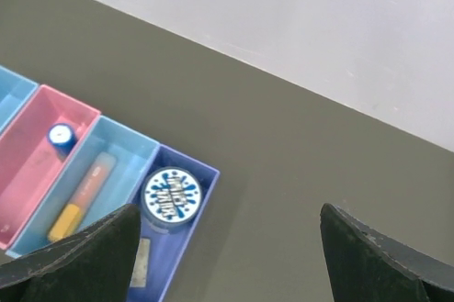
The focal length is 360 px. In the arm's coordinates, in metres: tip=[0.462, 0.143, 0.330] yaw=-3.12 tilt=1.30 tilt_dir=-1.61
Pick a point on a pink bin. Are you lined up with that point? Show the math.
Pink bin: pixel (3, 191)
Going straight down, the gripper lands at: (178, 283)
Error right in the picture ≈ -0.208 m
Error up in the picture ≈ 0.094 m
Picture right, in the arm's axes = (cos(yaw), sin(yaw)) = (cos(-3.12), sin(-3.12)) = (-1.000, -0.022)
Picture up, in the arm's axes = (-sin(yaw), cos(yaw)) = (0.022, -1.000)
Move = error right × picture right + error up × picture up = -0.208 × (-1.000, -0.022) + 0.094 × (0.022, -1.000) = (0.210, -0.089) m
Target = tip + move = (0.462, 0.143) + (0.210, -0.089) = (0.672, 0.054) m
Length of the move = √(0.210² + (-0.089)²) = 0.228 m
Lined up (within 0.02 m)? 0.228 ≥ 0.02, so no
